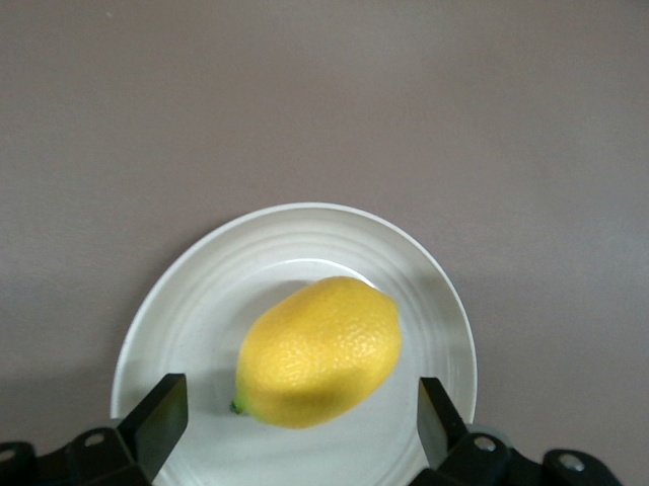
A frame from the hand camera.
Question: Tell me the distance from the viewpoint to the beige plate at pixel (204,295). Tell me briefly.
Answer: The depth is 20.1 cm.

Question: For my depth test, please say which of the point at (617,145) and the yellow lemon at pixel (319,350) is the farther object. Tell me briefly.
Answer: The point at (617,145) is farther.

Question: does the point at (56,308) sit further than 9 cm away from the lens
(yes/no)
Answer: Yes.

